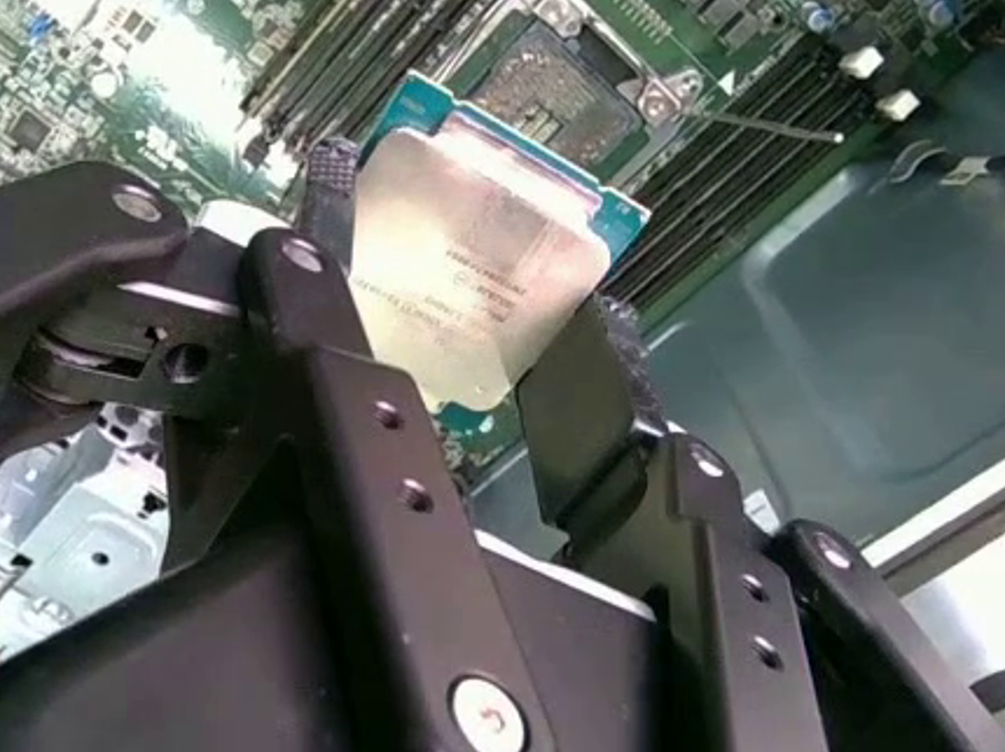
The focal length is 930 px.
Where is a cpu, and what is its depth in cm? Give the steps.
Location: (470, 265)
Opposite edges: (351, 194), (564, 321)
Size in pixels = sqrt((564 - 351)^2 + (321 - 194)^2) = 248 px
Actual size: about 4.1 cm
Distance = focal length * actual size / size in pixels = 930 * 4.1 / 248 = 15.4 cm
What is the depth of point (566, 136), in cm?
31.5
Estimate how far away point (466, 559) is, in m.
0.075
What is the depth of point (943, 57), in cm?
30.0
